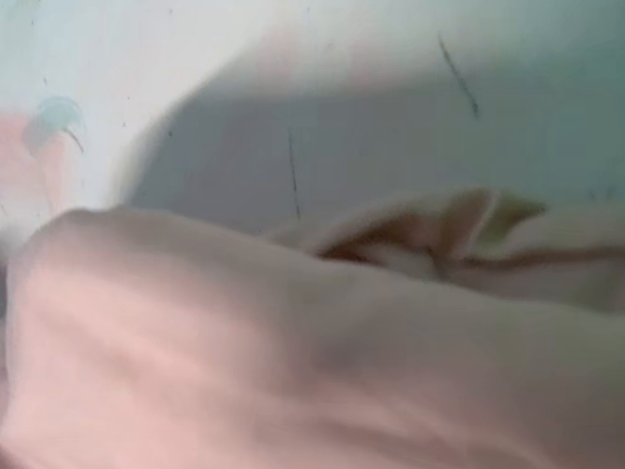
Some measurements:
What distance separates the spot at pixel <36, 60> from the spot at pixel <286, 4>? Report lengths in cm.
about 15.3 centimetres
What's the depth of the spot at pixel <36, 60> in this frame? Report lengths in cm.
about 27.1 centimetres
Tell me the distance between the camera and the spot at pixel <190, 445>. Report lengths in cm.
about 12.9 centimetres
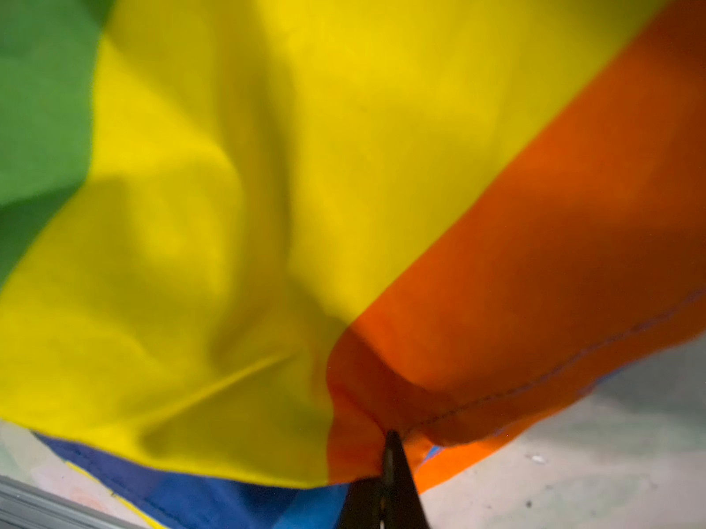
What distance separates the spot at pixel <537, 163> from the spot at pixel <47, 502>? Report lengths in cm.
about 33.6 centimetres
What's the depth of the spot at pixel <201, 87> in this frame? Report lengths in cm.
about 7.0 centimetres
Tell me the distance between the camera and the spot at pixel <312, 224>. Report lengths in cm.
about 7.7 centimetres
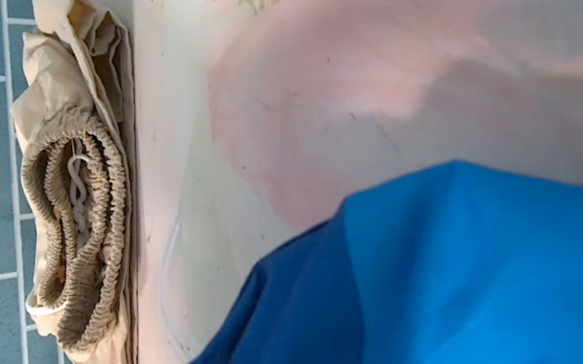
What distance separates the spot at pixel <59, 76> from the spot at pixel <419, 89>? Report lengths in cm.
about 26.5 centimetres
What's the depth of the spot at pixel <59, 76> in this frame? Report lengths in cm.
about 30.5 centimetres
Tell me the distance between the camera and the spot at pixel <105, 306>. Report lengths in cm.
about 29.8 centimetres
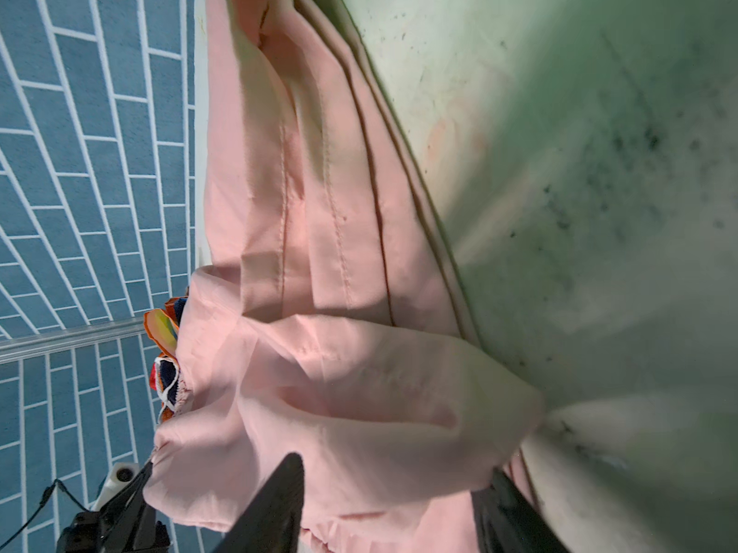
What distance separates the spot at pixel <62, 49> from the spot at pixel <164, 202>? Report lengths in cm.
about 23.8 centimetres
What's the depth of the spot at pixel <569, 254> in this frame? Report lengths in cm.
about 7.8 centimetres
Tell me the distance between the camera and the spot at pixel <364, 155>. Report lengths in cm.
about 12.4 centimetres
